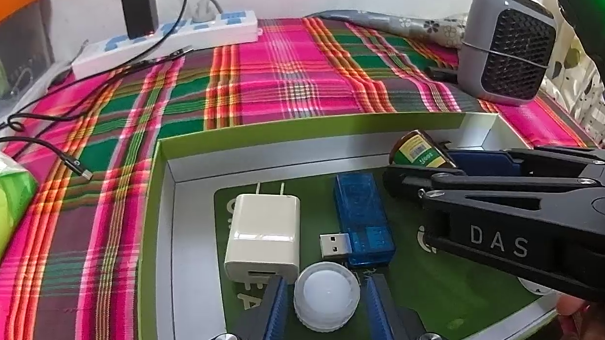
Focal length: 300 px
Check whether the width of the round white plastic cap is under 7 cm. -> yes
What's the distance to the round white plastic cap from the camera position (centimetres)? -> 11.9 cm
